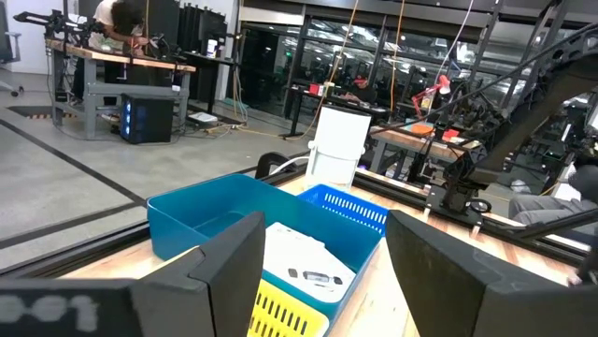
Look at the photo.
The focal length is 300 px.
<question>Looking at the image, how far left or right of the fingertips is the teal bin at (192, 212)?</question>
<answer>left: 6.5in</answer>
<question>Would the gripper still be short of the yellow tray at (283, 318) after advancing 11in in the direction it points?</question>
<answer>no</answer>
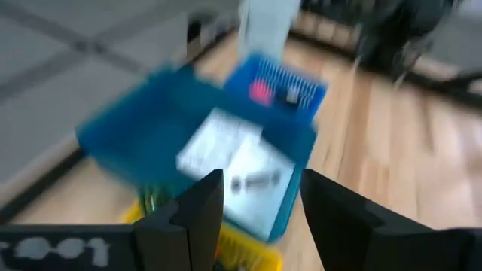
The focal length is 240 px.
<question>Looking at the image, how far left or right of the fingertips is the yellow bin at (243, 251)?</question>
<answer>left: 0.4in</answer>
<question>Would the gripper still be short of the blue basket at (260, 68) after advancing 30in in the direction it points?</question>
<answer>no</answer>
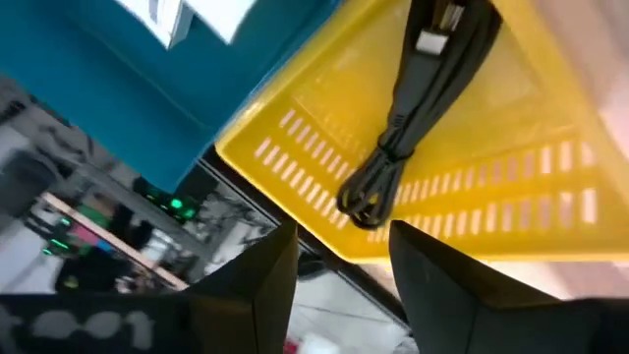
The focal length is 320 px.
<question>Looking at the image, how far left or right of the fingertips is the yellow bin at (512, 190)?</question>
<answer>right: 2.9in</answer>
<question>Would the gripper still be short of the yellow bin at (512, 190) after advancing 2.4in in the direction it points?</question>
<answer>no</answer>
